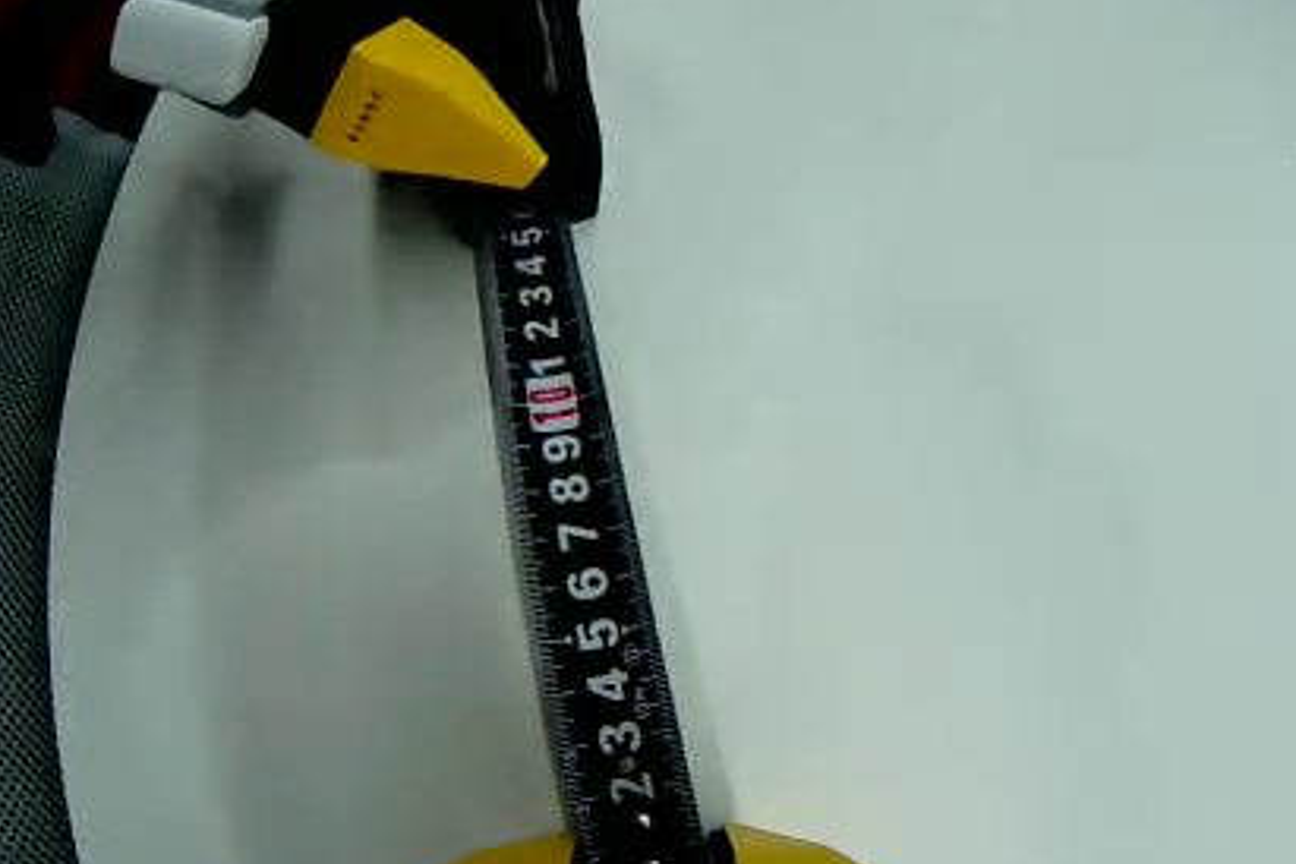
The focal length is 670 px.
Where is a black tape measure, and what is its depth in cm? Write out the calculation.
Position in the image: (603, 685)
Edge pixels: (523, 564), (633, 539)
Apparent span = √((633 − 523)² + (564 − 539)²) = 113 px
Physical span ≈ 2.2 cm
Depth = focal length × physical span / apparent span = 670 × 2.2 / 113 = 13.0 cm
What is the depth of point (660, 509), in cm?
14.4
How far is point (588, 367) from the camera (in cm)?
13.8
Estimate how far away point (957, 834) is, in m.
0.122
